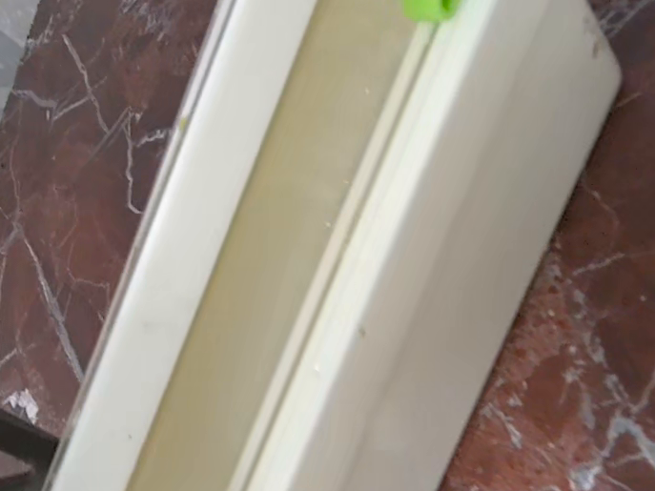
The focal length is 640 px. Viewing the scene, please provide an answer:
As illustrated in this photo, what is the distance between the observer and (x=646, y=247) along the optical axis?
0.629 feet

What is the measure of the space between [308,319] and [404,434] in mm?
50

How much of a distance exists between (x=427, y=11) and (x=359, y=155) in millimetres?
32

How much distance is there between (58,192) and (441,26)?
37.0cm

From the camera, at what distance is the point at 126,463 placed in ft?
0.458

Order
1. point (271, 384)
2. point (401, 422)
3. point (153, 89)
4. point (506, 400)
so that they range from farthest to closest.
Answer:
1. point (153, 89)
2. point (506, 400)
3. point (401, 422)
4. point (271, 384)

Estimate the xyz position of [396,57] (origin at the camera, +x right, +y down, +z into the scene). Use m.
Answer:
(0.016, -0.041, 0.167)

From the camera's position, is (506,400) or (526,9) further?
(506,400)

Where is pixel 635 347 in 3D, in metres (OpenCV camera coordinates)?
(0.085, 0.028, 0.184)

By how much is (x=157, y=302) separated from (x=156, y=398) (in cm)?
2.1

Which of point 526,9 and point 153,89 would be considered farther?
point 153,89

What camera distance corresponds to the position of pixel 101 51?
0.464 meters

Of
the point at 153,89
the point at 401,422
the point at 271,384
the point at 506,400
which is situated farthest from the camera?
the point at 153,89

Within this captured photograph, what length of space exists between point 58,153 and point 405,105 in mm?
382

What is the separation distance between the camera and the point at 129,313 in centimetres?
13.8

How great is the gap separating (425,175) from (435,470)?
92 mm

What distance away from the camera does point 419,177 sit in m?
0.152

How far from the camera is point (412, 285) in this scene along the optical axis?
161 millimetres

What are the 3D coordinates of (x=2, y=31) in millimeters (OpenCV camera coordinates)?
(-308, -184, 615)

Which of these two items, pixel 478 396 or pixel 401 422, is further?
pixel 478 396

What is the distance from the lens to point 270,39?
0.462 ft

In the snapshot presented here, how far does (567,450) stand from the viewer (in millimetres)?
186

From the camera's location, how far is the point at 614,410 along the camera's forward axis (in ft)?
0.598
